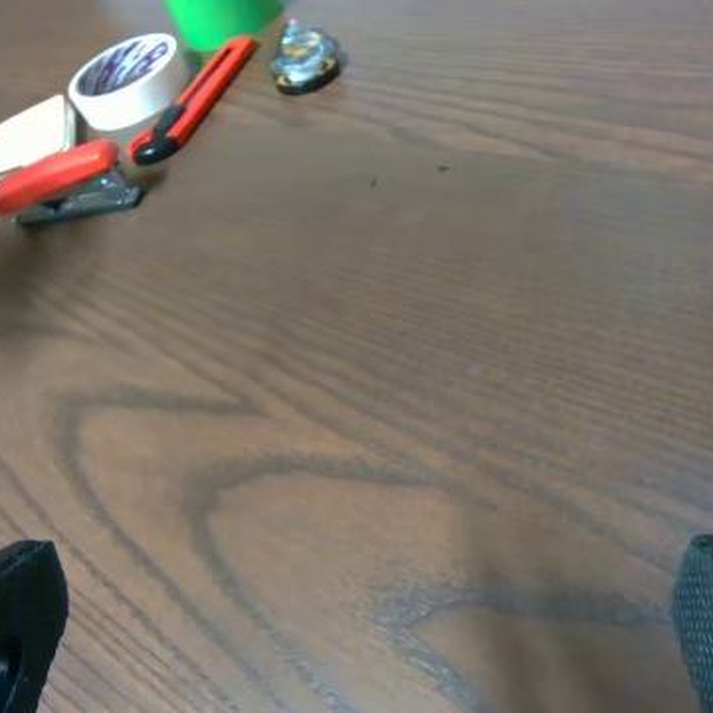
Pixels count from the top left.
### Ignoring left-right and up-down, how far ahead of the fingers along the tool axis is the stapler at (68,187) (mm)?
Estimated 329 mm.

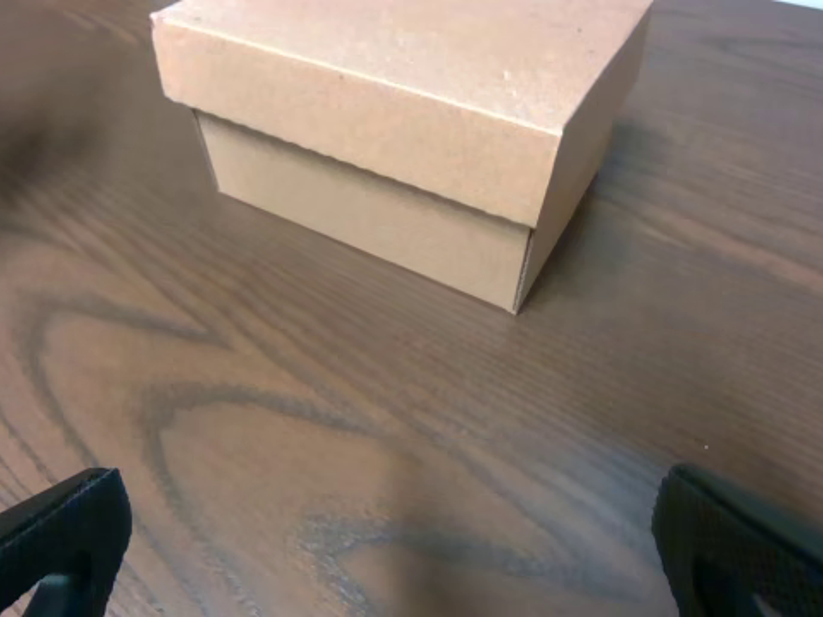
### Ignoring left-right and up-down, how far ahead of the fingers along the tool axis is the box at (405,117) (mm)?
Estimated 151 mm.

